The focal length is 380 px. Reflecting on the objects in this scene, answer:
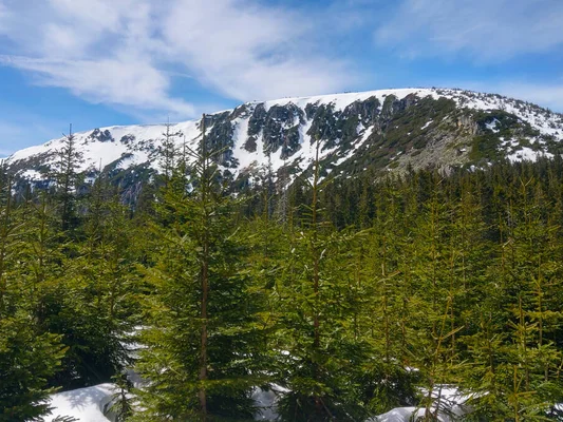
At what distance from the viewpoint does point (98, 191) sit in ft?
83.2

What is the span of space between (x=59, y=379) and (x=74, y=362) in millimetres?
607

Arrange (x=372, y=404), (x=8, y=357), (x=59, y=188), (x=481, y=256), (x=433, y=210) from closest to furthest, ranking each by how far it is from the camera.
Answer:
(x=8, y=357) → (x=372, y=404) → (x=433, y=210) → (x=481, y=256) → (x=59, y=188)

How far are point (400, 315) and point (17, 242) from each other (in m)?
10.8

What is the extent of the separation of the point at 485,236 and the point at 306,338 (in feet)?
137

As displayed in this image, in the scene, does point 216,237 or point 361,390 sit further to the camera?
point 361,390

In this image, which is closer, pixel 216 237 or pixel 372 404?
pixel 216 237

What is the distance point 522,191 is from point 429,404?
9.51 m

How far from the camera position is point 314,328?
8.17 m

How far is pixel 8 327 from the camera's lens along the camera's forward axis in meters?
7.28

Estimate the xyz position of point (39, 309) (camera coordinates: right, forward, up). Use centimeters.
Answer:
(-734, 1123, -300)

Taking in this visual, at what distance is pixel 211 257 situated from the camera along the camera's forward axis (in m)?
7.20

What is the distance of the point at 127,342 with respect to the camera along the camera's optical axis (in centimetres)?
1295

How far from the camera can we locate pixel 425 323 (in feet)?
39.9

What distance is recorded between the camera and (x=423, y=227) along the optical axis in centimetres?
1440

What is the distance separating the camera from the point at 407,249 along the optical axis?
54.4ft

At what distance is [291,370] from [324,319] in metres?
1.38

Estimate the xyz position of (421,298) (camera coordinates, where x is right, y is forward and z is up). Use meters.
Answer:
(4.95, 13.35, -3.08)

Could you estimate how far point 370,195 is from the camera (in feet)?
231

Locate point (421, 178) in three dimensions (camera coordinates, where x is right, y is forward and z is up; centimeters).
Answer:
(2454, 6623, 562)

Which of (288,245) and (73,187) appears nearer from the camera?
(288,245)

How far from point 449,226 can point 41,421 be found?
13.1m

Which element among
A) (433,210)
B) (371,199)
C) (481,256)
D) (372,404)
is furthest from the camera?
(371,199)
